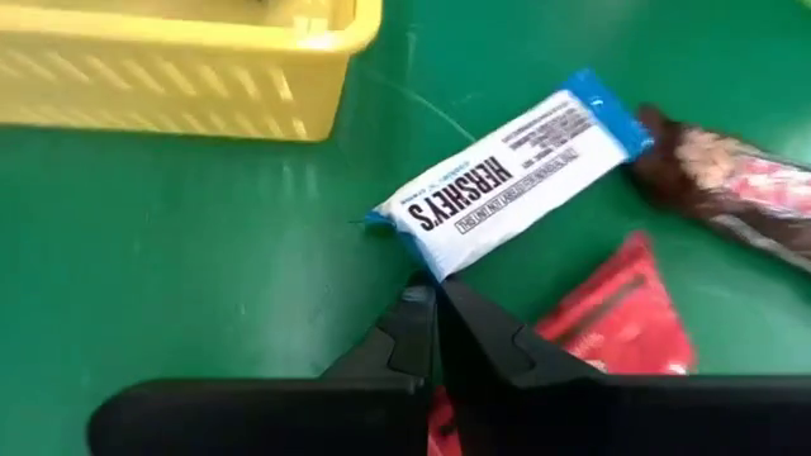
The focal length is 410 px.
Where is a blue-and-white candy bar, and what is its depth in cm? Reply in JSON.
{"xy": [508, 171], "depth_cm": 11.2}
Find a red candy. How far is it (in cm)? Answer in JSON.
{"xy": [622, 322], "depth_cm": 10.8}
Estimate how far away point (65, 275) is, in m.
0.113
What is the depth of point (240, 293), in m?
0.117
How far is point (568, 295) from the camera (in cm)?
11.8
